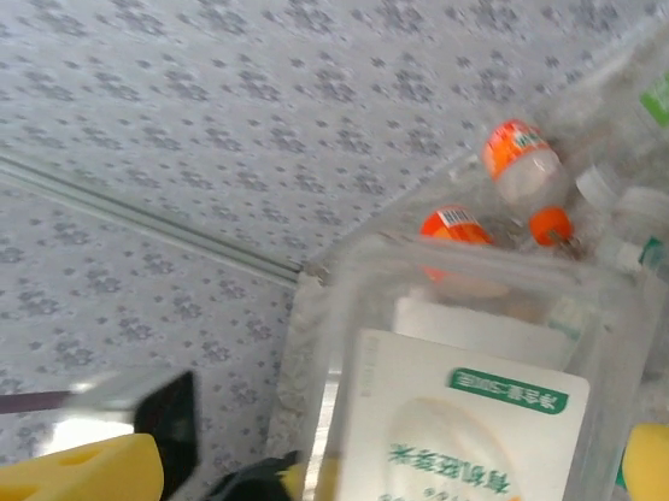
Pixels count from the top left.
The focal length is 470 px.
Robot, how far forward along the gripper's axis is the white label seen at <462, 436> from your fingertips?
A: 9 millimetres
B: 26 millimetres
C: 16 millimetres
B
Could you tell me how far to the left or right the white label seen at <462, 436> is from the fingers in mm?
right 19 millimetres
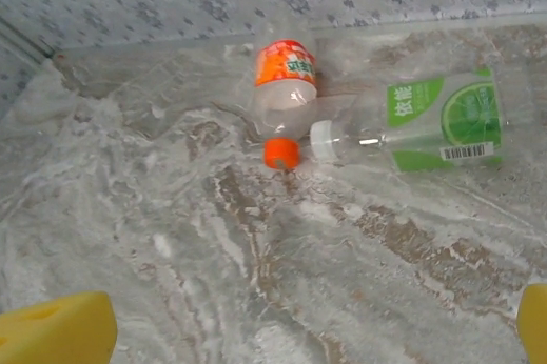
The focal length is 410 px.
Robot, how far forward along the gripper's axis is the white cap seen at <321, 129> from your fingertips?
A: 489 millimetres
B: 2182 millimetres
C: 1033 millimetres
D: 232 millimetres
D
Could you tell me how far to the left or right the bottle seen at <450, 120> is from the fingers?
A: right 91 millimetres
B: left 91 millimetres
A
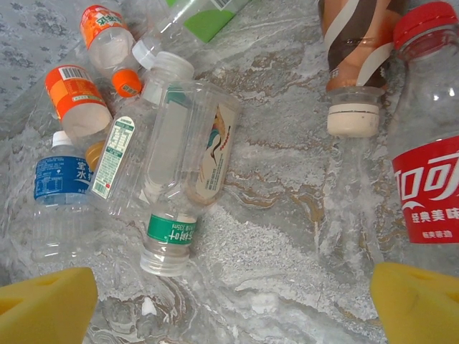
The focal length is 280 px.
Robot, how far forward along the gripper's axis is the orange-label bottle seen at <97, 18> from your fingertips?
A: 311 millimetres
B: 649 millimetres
A
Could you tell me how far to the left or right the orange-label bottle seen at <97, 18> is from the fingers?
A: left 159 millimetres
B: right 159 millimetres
A
